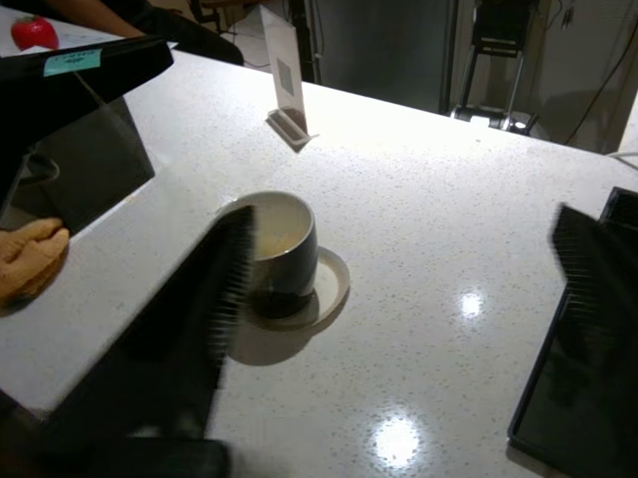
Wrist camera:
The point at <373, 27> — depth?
Its depth is about 168.3 cm.
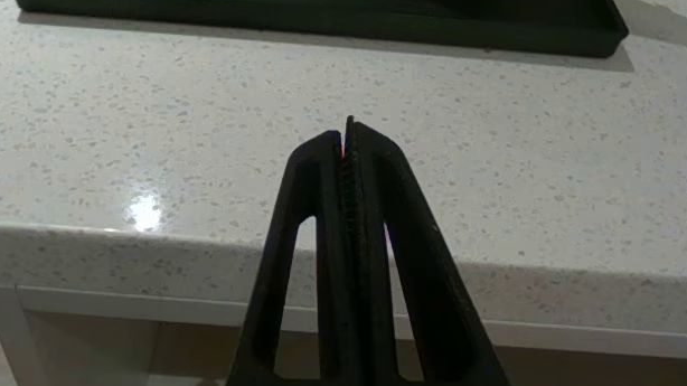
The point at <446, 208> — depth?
Its depth is about 31.5 cm.
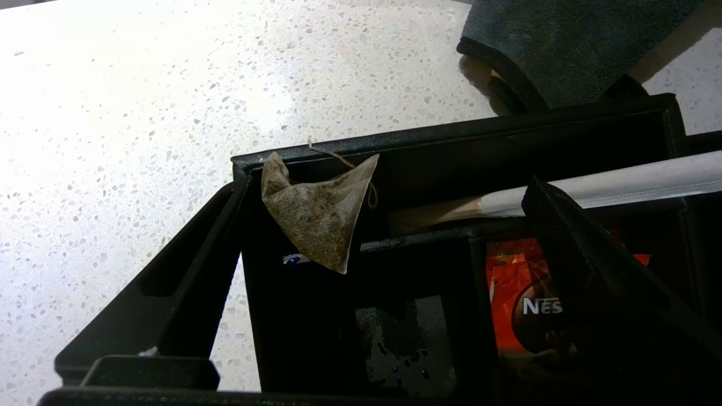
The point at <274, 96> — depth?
Its depth is about 23.7 cm.
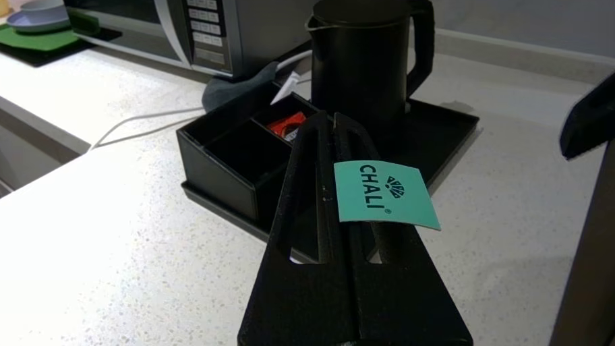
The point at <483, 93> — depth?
Its depth is about 70.8 cm.
